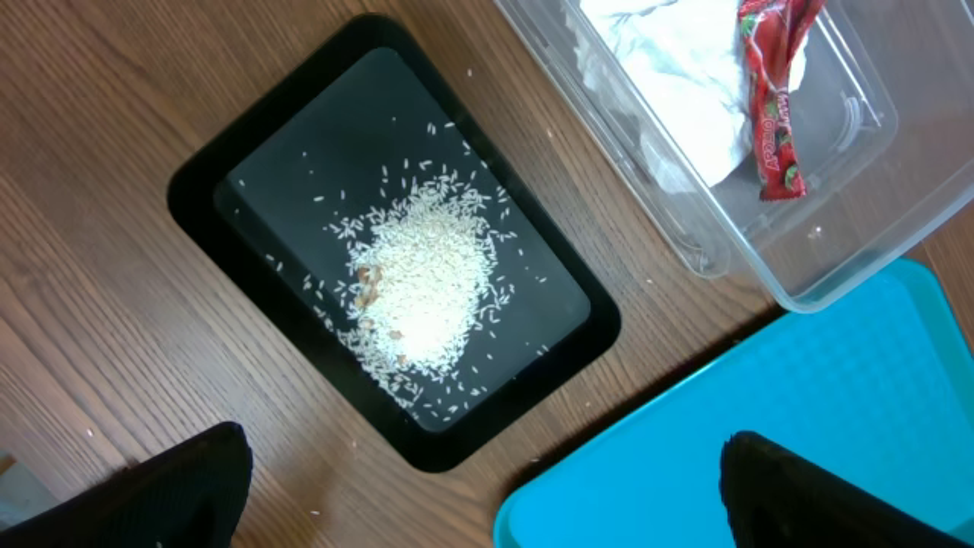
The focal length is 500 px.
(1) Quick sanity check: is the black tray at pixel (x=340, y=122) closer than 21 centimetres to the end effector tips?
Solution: no
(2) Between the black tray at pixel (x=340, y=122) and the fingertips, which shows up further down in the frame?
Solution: the fingertips
